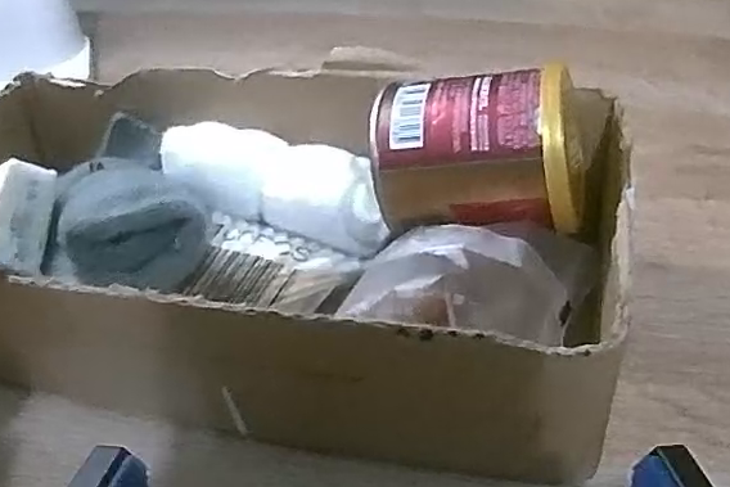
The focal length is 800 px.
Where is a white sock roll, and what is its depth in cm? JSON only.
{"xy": [273, 174], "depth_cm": 26.7}
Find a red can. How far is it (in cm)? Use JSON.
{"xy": [478, 148], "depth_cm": 23.5}
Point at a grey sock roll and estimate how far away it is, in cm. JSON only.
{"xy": [131, 225], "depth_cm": 24.2}
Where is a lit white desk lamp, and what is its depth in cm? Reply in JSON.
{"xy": [9, 32], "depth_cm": 42.2}
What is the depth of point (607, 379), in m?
0.193
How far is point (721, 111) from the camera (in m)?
0.377
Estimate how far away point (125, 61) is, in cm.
47.4
